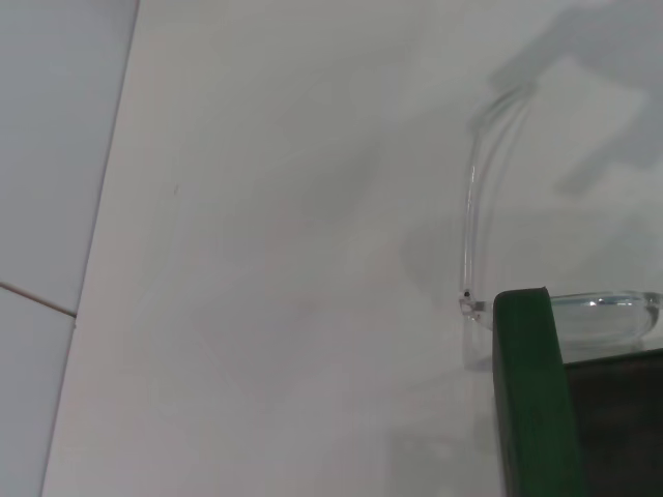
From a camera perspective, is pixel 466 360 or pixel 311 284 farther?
pixel 311 284

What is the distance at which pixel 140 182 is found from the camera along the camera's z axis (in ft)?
1.545

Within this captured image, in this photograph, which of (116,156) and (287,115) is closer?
(287,115)

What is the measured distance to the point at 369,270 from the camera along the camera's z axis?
0.332 meters

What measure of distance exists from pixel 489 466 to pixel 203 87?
1.140ft

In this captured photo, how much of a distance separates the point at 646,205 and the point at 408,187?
0.381ft

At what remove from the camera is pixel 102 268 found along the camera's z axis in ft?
1.471

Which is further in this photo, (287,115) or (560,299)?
(287,115)

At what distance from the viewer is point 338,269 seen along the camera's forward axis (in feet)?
1.124

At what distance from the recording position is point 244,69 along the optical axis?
18.34 inches

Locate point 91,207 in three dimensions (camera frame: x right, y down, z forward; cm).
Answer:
(-17.2, -3.3, 47.0)

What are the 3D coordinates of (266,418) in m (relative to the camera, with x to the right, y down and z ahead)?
(-0.030, 0.086, 0.326)

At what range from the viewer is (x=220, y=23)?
510 millimetres

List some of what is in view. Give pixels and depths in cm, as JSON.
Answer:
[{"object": "lens", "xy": [606, 312], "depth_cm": 26.1}]

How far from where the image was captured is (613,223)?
275 mm

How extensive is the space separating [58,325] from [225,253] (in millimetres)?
126

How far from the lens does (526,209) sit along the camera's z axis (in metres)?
0.300

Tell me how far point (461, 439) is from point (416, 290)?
2.95 inches
